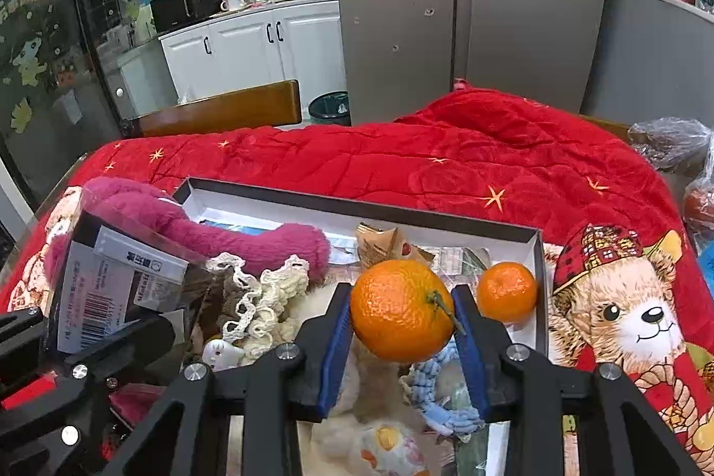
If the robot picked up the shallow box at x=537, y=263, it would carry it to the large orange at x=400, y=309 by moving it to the left in the frame.
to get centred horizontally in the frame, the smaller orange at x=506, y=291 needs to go left.
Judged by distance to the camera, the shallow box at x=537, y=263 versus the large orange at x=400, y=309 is farther.
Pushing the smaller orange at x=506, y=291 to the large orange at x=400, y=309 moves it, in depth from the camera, closer
